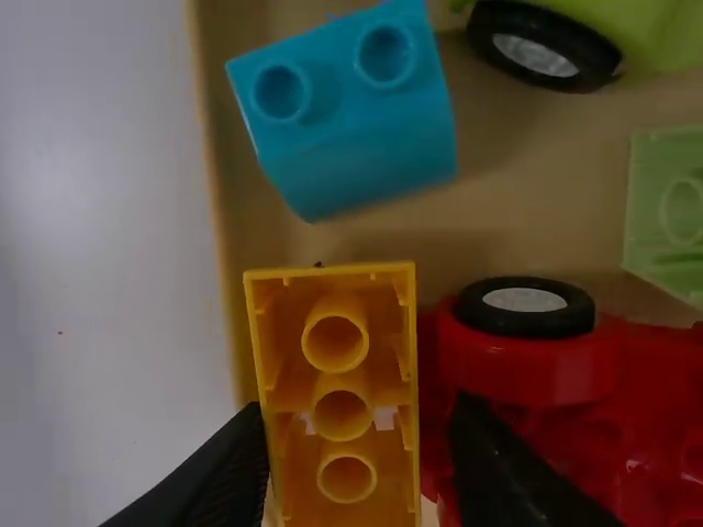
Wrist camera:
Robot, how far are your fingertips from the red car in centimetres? Distance is 4.1 cm.
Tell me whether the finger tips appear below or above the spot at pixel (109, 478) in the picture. The finger tips appear above the spot at pixel (109, 478) in the picture.
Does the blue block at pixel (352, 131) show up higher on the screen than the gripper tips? Yes.
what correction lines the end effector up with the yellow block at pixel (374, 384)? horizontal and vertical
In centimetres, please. You'd go 0.2 cm right and 1.5 cm up.
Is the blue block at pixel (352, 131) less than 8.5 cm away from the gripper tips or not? yes
